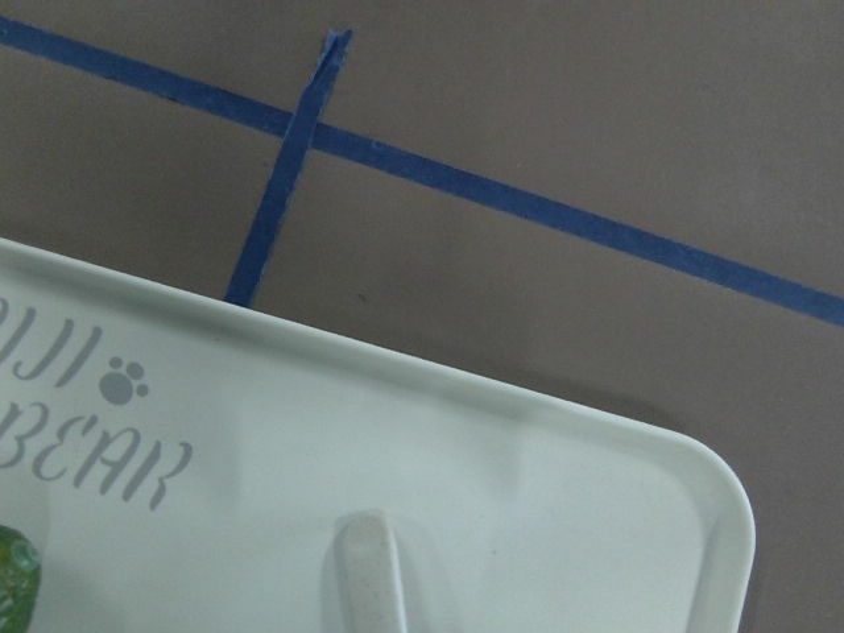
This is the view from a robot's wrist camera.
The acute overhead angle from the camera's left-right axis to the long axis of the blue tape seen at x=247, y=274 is 71 deg.
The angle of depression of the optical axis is 84 deg.
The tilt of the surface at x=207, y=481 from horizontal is 0 deg.
